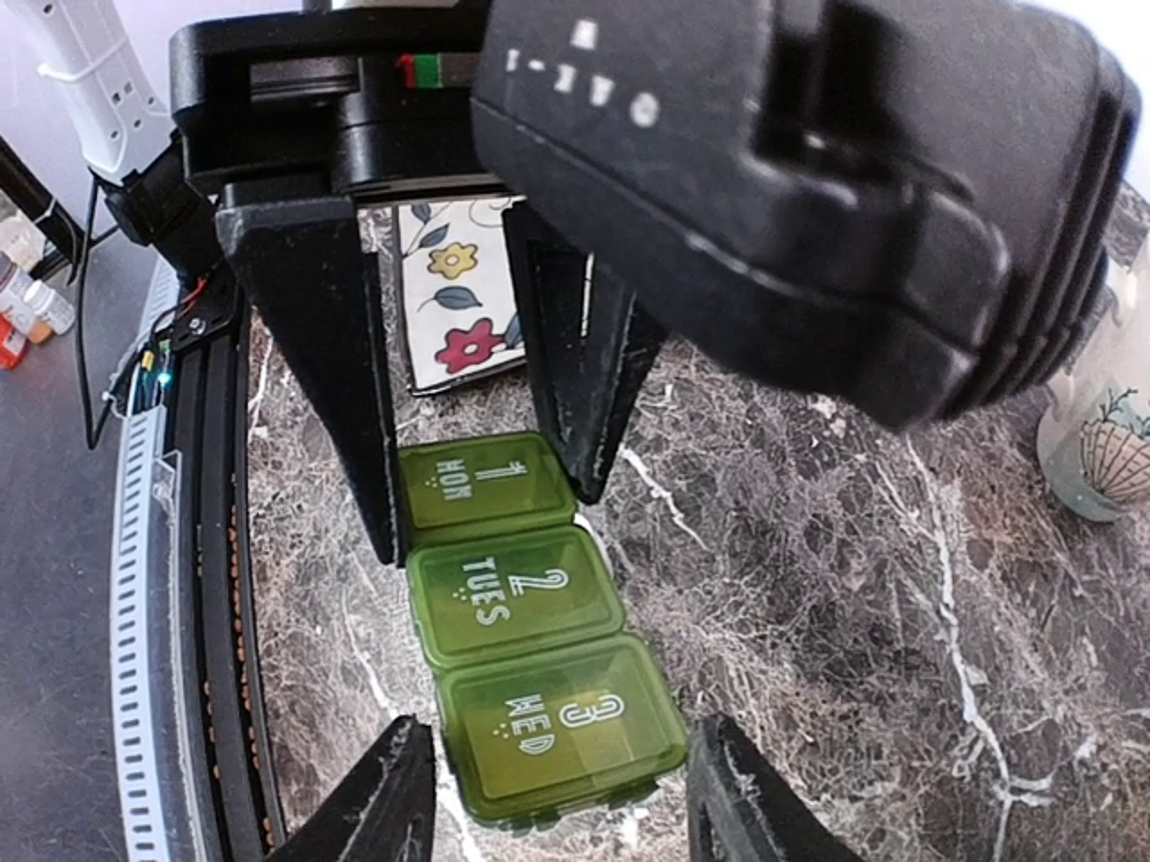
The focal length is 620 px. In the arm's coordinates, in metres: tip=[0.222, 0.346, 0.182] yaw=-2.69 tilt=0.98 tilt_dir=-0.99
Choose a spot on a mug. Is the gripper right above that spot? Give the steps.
Mug: pixel (1096, 422)
Going straight down, the gripper lands at: (560, 745)
Offset right in the image ≈ 0.218 m
Offset up in the image ≈ 0.101 m
Image right, in the arm's axes = (cos(yaw), sin(yaw)) = (cos(-2.69), sin(-2.69)) = (-0.900, -0.436)
Image up, in the arm's axes = (-sin(yaw), cos(yaw)) = (0.436, -0.900)
Move = offset right × image right + offset up × image up = 0.218 × (-0.900, -0.436) + 0.101 × (0.436, -0.900) = (-0.152, -0.186) m
New position = tip + move = (0.222, 0.346) + (-0.152, -0.186) = (0.070, 0.160) m
Distance to move = √((-0.152)² + (-0.186)²) = 0.240 m
Lined up (within 0.02 m)? 0.240 ≥ 0.02, so no
